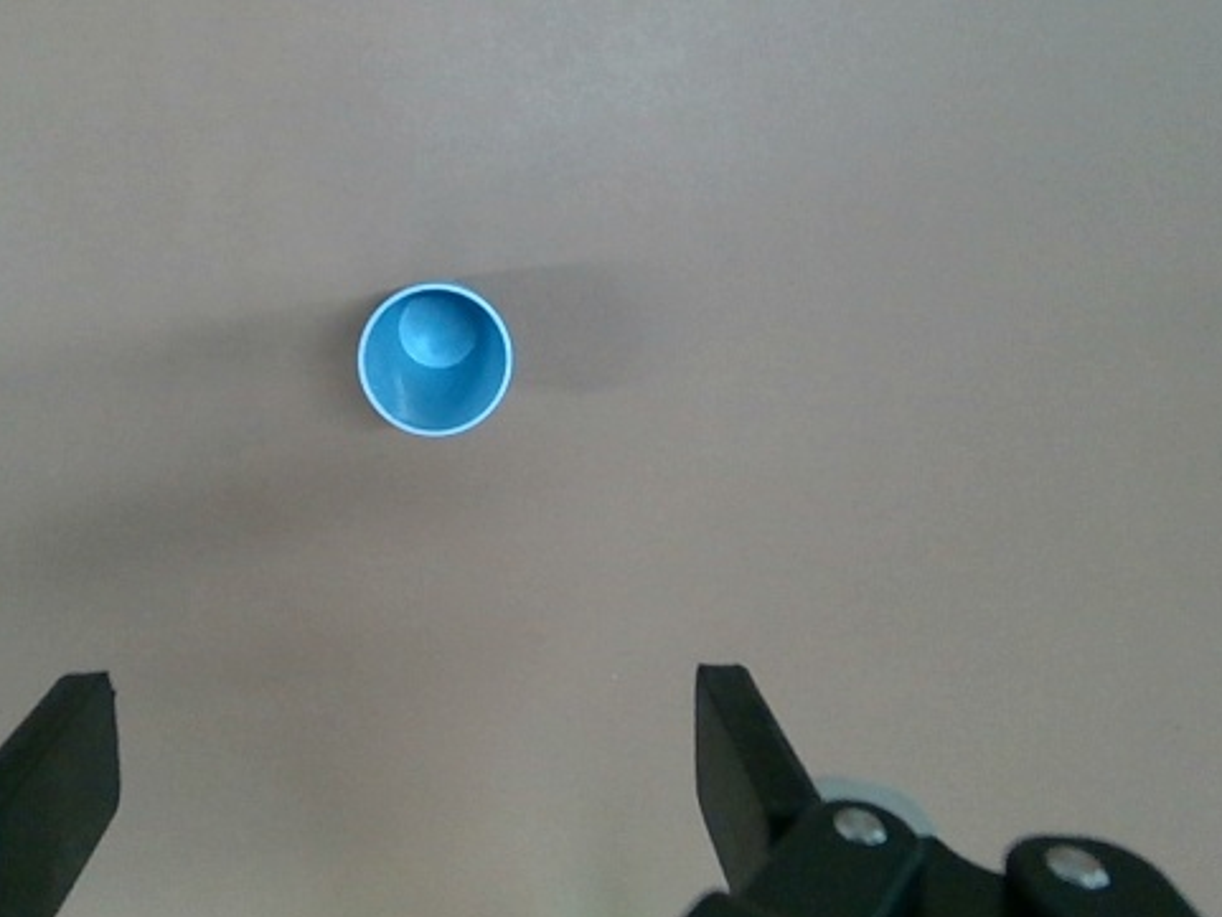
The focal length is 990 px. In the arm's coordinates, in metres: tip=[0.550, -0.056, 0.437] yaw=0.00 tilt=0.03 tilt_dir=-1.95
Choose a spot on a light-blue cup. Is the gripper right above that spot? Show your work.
Light-blue cup: pixel (433, 349)
Where the gripper would land: (453, 324)
Gap right in the image ≈ -0.012 m
Gap up in the image ≈ -0.015 m
Image right, in the arm's axes = (cos(yaw), sin(yaw)) = (cos(0.00), sin(0.00)) = (1.000, 0.000)
Image up, in the arm's axes = (-sin(yaw), cos(yaw)) = (0.000, 1.000)
Move = gap right × image right + gap up × image up = -0.012 × (1.000, 0.000) + (-0.015) × (0.000, 1.000) = (-0.012, -0.015) m
Target = tip + move = (0.550, -0.056) + (-0.012, -0.015) = (0.538, -0.071) m
Length of the move = √((-0.012)² + (-0.015)²) = 0.019 m
Lined up (within 0.02 m)? 0.019 < 0.02, so yes
